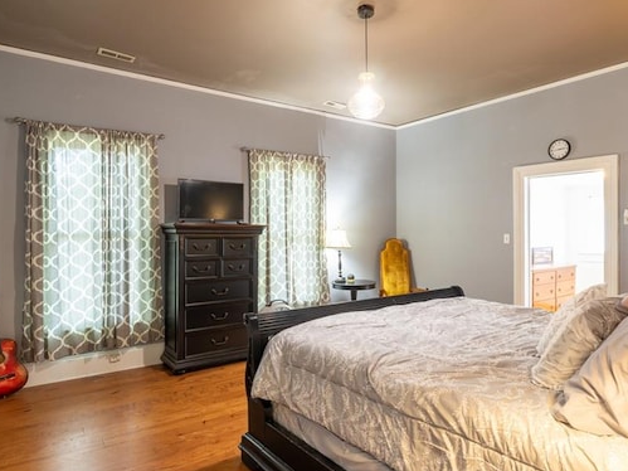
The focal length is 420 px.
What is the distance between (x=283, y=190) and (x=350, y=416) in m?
3.47

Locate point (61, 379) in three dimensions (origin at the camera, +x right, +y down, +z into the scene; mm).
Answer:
(-2206, 1261, 3737)

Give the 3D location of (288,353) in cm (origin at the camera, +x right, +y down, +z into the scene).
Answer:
(-13, 60, 213)

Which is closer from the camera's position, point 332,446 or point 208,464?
point 332,446

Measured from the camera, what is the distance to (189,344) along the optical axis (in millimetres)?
3929

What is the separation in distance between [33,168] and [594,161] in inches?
197

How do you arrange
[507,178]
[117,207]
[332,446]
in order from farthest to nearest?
[507,178], [117,207], [332,446]

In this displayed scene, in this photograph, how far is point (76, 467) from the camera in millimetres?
2346

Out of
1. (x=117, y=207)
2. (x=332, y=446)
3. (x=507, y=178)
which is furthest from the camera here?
(x=507, y=178)

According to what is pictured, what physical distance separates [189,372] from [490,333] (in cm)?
279

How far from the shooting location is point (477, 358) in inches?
70.3

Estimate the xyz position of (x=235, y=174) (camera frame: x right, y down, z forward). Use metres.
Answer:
(-0.85, -0.66, 4.69)

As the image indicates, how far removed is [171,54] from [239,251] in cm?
183

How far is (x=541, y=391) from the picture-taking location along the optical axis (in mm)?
1414

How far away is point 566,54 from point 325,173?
274cm

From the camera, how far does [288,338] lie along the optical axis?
2.19 metres

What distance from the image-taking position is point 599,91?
3.97 meters

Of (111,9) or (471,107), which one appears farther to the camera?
(471,107)

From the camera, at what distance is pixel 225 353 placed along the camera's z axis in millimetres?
4137

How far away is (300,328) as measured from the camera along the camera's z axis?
2279mm

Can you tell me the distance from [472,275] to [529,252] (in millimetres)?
709

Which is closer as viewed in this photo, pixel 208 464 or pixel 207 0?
pixel 208 464

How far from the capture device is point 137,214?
4.07 m
